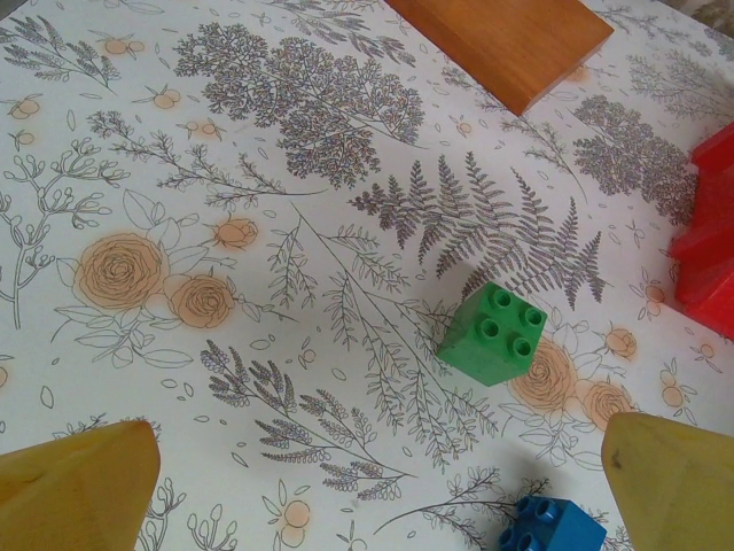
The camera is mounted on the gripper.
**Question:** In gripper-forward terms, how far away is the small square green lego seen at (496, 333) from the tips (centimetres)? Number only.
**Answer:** 9.4

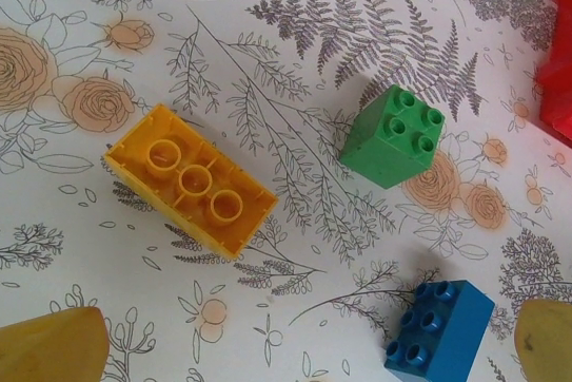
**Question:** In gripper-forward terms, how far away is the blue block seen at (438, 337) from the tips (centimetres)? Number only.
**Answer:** 5.8

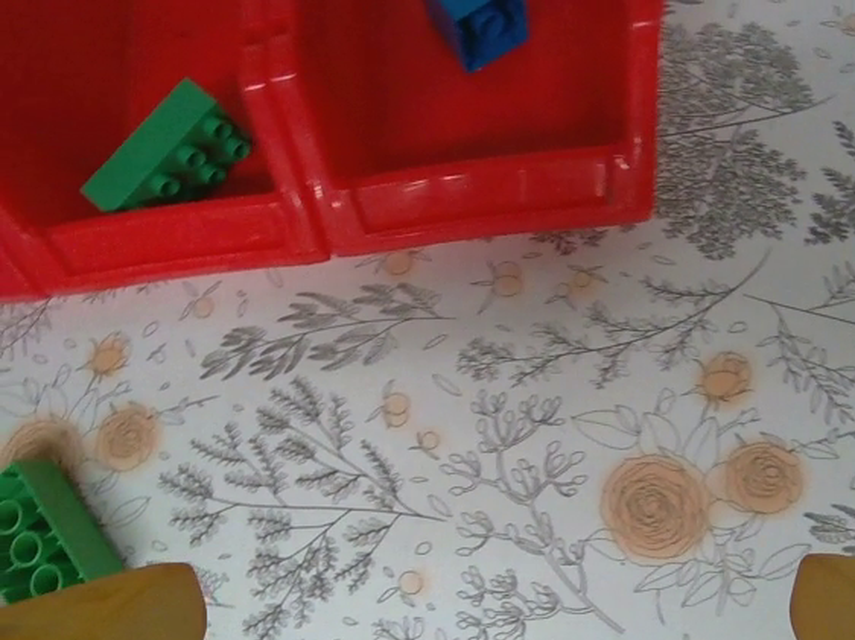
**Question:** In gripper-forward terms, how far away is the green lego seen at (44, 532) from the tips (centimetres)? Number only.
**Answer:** 11.2

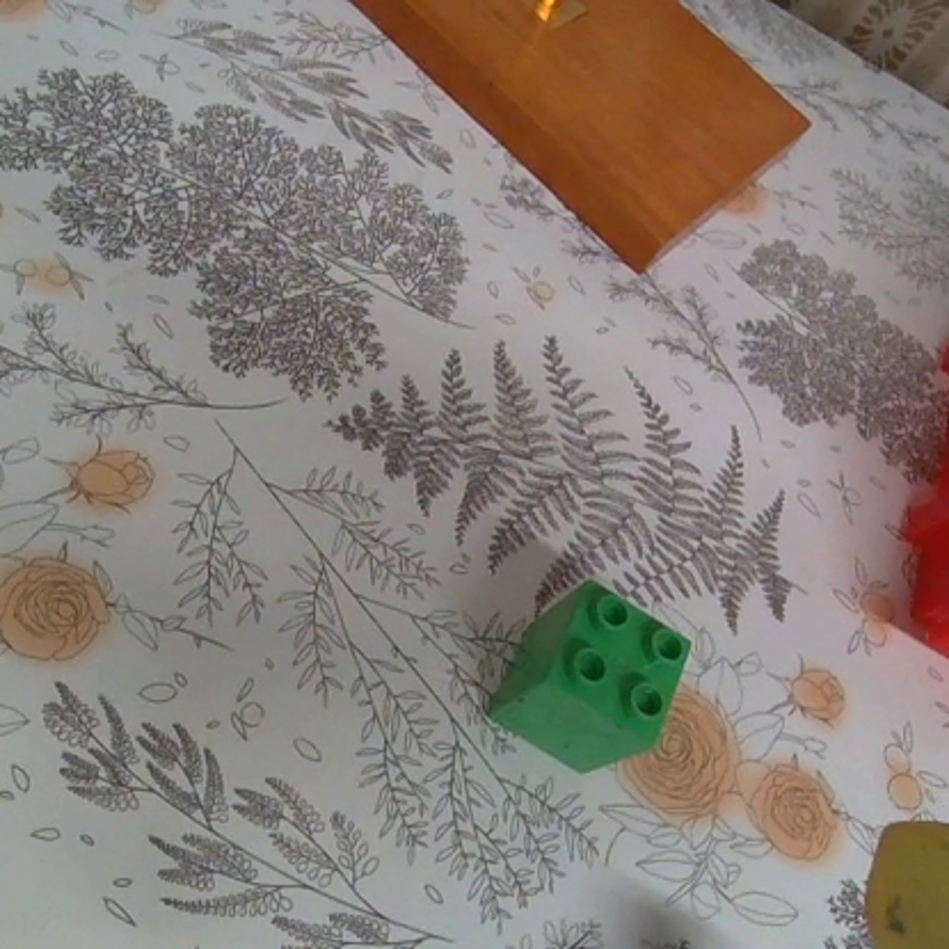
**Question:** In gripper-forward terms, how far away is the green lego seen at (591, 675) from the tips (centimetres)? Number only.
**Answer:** 10.9

